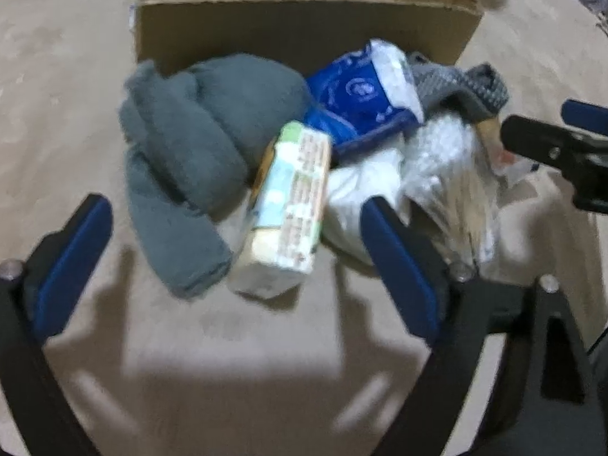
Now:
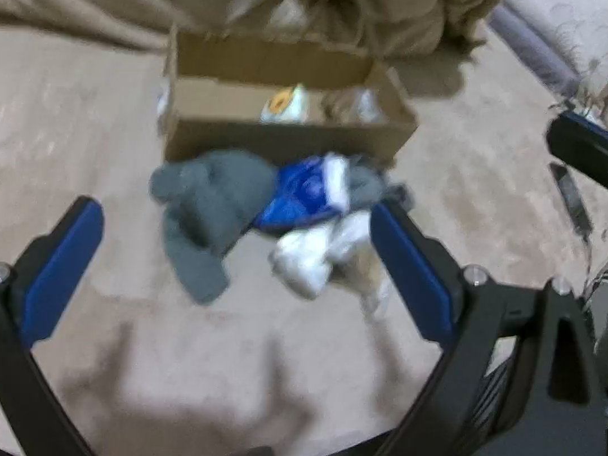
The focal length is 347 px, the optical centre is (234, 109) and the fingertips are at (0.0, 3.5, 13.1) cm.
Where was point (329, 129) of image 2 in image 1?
[369, 7]
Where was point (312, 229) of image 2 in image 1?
[370, 160]
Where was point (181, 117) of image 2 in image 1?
[146, 2]
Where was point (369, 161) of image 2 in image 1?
[429, 61]
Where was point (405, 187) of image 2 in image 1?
[492, 68]
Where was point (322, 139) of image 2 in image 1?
[360, 31]
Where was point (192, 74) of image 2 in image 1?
out of view
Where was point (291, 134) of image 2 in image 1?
[316, 22]
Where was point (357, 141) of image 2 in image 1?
[407, 34]
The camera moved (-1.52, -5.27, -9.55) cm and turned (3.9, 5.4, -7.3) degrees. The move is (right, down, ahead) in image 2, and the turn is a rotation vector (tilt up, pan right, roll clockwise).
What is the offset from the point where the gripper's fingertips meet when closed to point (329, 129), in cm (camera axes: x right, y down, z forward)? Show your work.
Same point in image 1: (369, 7)
Lens distortion: significant, but it mostly cancels in the depth
Corrected for the turn = (369, 7) rotated by (-3.9, -5.4, 7.3) degrees = (341, 50)
Shift in y = 50 - 129 = -79 px
Pixels from centre = 50 - 109 = -59 px
Depth = (focal length · move down - pixels from centre · move ahead) / shift = (347 · (-5.27) - (-59) · (-9.55)) / (-79) = (-1828.69 - 563.45) / (-79) = -2392.14 / (-79) = 30.3 cm
Right of the camera ≈ 8.6 cm
Down from the camera ≈ 1.8 cm
Offset = (right, down, depth) - fingertips = (8.6, 1.8, 30.3) - (0.0, 3.5, 13.1) = (8.6, -1.7, 17.2) cm
Between the fingers? no
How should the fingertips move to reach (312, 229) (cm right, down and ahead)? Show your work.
Same point in image 1: (370, 160)
Lens distortion: too large to triangulate
Depth by eye ≈ 25.0 cm
Right of the camera ≈ 6.0 cm
Down from the camera ≈ 9.2 cm
Offset = (right, down, depth) - fingertips = (6.0, 9.2, 25.0) - (0.0, 3.5, 13.1) = (6.0, 5.7, 11.9) cm
Between the fingers? no
